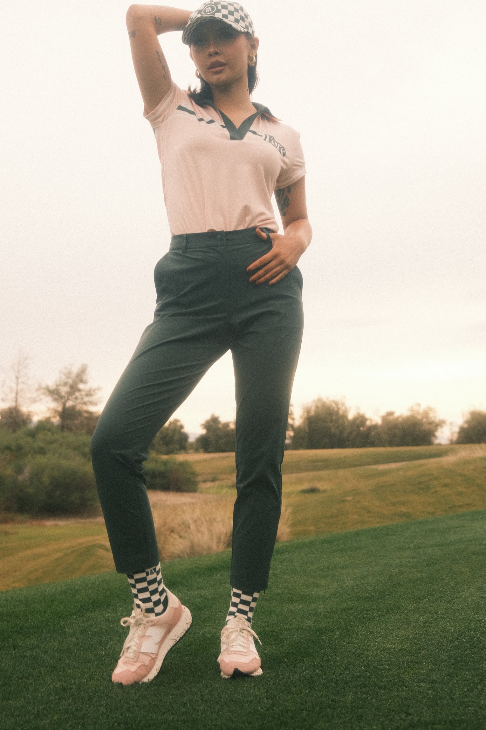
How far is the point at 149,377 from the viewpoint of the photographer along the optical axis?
1766 mm

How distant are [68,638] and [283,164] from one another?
1856 millimetres

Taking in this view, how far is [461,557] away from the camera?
3.34m

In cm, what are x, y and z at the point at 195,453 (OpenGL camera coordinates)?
(-176, -325, -2293)

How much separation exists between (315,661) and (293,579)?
1.31m

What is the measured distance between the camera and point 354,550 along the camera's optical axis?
400cm

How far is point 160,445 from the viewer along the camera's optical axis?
2041cm

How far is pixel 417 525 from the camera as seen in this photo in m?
5.16

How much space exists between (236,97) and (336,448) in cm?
2525

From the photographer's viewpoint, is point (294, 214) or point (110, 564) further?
point (110, 564)

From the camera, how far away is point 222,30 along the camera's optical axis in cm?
197

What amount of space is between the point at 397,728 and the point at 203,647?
87 centimetres

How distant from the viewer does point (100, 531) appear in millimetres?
11783

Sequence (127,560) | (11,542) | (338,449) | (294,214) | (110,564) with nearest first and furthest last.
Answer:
(127,560)
(294,214)
(110,564)
(11,542)
(338,449)

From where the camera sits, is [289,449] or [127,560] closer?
[127,560]

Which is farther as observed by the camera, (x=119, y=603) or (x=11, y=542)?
(x=11, y=542)

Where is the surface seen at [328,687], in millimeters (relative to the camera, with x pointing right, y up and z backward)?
(221, -835, -1666)

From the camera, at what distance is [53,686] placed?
1.75m

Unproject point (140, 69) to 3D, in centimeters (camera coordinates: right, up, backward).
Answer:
(-33, 95, -191)

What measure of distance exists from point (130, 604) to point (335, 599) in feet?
3.00

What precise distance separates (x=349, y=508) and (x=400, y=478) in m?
2.28

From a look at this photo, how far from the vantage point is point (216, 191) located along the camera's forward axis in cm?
191

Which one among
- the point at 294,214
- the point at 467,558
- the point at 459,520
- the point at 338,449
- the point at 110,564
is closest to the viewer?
the point at 294,214
